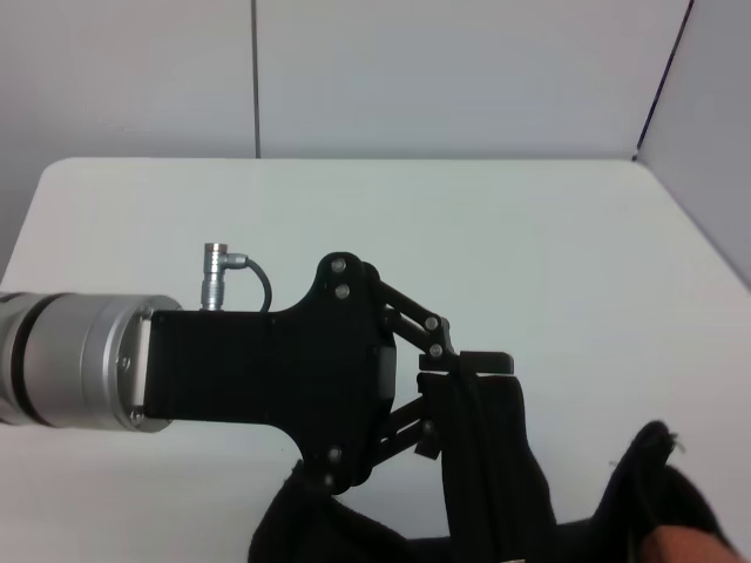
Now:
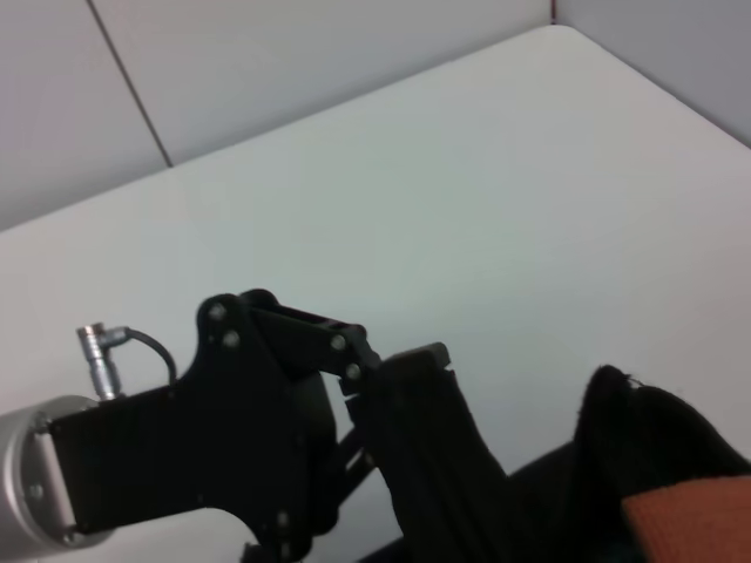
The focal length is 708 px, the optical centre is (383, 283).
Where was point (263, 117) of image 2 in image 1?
[355, 145]
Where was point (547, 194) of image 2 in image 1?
[588, 300]
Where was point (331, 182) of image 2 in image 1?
[398, 221]
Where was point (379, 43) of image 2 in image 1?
[480, 120]
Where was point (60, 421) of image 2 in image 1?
[164, 313]
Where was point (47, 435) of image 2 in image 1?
[148, 321]
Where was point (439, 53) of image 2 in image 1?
[527, 147]
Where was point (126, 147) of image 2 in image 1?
[227, 125]
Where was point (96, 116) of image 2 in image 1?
[214, 90]
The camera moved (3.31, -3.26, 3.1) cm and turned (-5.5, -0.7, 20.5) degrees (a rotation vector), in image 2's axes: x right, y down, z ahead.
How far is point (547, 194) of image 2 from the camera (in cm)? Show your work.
Same point in image 1: (588, 300)
Lens distortion: small
With the camera's turn undone = (588, 300) rotated by (5.5, 0.7, -20.5) degrees = (580, 158)
Disparity in y = 158 - 194 = -36 px
Pixels from centre = 158 - 283 = -125 px
Depth = (focal length × move down - pixels from centre × move ahead) / disparity = (708 × (-3.26) - (-125) × 3.1) / (-36) = (-2308.08 - (-387.5)) / (-36) = -1920.58 / (-36) = 53.3 cm
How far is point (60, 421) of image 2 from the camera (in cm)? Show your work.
Same point in image 1: (164, 313)
Lens distortion: small
With the camera's turn undone = (164, 313) rotated by (5.5, 0.7, -20.5) degrees = (186, 319)
Disparity in x = 186 - 60 = 126 px
Pixels from centre = 186 - 383 = -197 px
Depth = (focal length × move right - pixels from centre × move ahead) / disparity = (708 × 3.31 - (-197) × 3.1) / 126 = (2343.48 - (-610.7)) / 126 = 2954.18 / 126 = 23.4 cm
